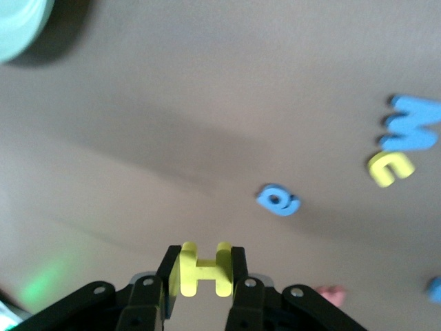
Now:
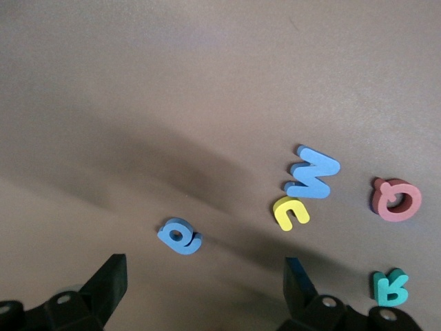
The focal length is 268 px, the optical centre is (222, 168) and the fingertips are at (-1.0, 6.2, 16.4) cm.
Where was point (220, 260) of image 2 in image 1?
[319, 219]
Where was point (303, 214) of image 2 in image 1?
[405, 167]
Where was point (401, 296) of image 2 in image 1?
out of view
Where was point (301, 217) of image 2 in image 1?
[402, 171]
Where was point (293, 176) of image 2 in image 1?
[389, 129]
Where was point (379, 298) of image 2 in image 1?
out of view
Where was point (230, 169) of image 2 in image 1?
[318, 133]
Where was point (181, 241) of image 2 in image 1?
[280, 204]
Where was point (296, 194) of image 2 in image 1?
[395, 148]
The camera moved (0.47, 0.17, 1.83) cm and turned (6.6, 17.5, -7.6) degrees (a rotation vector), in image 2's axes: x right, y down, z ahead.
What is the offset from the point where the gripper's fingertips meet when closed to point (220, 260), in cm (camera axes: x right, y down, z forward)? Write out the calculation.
Match in image 1: (319, 219)
Lens distortion: small
Corrected for the turn = (319, 219) rotated by (-6.6, -17.5, 7.6) degrees = (226, 255)
Parallax in x = 226 - 220 = 6 px, too small to triangulate
Estimated depth ~ 22.9 cm
Right of the camera = (x - centre x) * depth / focal length = (220 - 222) * 22.9 / 268 = -0.2 cm
Down from the camera = (y - centre y) * depth / focal length = (260 - 168) * 22.9 / 268 = 7.9 cm
Offset = (right, down, depth) - fingertips = (-0.2, 7.9, 22.9) - (-1.0, 6.2, 16.4) = (0.8, 1.7, 6.5) cm
Between the fingers? no
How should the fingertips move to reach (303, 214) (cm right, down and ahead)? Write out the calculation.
Match in image 1: (405, 167)
Lens distortion: small
Corrected for the turn = (405, 167) rotated by (-6.6, -17.5, 7.6) degrees = (301, 212)
Parallax in x = 301 - 303 = -2 px, too small to triangulate
Estimated depth ~ 20.3 cm
Right of the camera = (x - centre x) * depth / focal length = (303 - 222) * 20.3 / 268 = 6.1 cm
Down from the camera = (y - centre y) * depth / focal length = (214 - 168) * 20.3 / 268 = 3.5 cm
Offset = (right, down, depth) - fingertips = (6.1, 3.5, 20.3) - (-1.0, 6.2, 16.4) = (7.1, -2.7, 3.9) cm
Between the fingers? no
